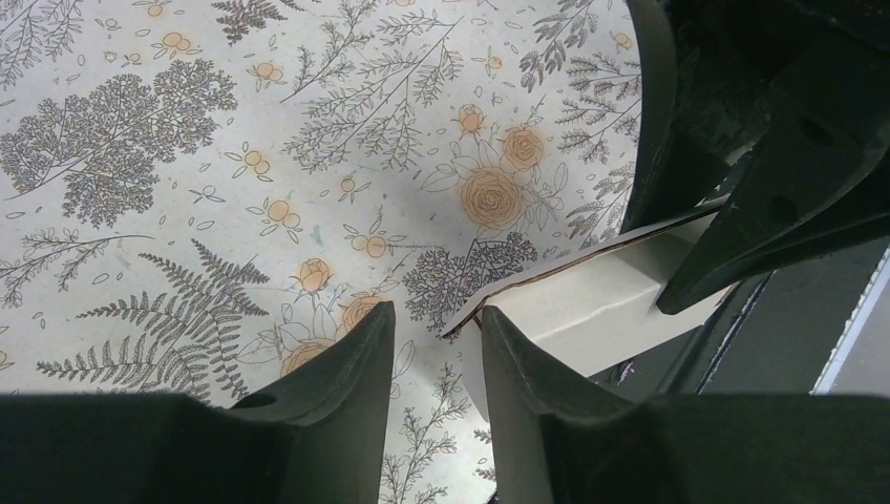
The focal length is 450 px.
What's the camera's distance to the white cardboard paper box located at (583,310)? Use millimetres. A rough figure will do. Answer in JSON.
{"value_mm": 163}
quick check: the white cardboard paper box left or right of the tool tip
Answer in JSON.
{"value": "right"}
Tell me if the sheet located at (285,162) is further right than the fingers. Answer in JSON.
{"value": false}
